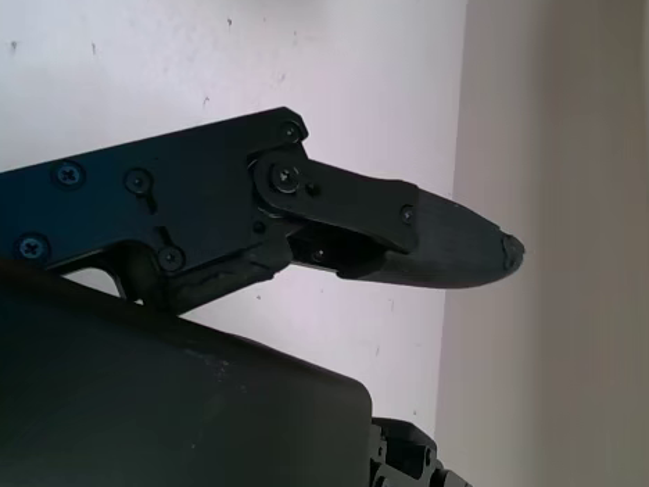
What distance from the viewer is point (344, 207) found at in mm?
96

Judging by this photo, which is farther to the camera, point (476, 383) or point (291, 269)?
point (476, 383)

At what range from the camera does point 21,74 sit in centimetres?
17.1

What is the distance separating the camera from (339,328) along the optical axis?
0.373 meters

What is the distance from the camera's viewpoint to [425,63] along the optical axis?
56.1cm

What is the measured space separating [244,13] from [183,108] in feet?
0.246

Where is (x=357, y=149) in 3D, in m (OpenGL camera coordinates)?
(0.024, 0.069, -0.403)

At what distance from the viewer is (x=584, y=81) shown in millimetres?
741

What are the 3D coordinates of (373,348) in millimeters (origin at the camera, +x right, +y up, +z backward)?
(38, -83, -427)

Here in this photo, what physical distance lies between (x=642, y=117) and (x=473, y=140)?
220 mm

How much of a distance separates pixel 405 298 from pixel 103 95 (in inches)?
13.70

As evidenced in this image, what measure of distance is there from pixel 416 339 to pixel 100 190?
0.470 metres

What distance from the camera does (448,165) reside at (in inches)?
25.36

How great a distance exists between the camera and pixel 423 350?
1.762ft

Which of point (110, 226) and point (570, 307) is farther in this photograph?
point (570, 307)

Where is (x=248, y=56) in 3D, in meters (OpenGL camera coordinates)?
(-0.039, 0.097, -0.282)

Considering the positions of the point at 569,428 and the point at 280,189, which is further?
the point at 569,428

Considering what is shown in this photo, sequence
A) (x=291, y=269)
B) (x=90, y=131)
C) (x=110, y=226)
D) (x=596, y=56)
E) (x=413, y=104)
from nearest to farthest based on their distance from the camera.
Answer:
(x=110, y=226)
(x=90, y=131)
(x=291, y=269)
(x=413, y=104)
(x=596, y=56)

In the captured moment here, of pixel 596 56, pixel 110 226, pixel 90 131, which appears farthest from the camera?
pixel 596 56

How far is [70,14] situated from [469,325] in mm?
538

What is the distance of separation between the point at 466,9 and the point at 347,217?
2.467 ft

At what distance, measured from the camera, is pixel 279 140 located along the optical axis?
9.4cm

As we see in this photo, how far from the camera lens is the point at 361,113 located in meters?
0.409
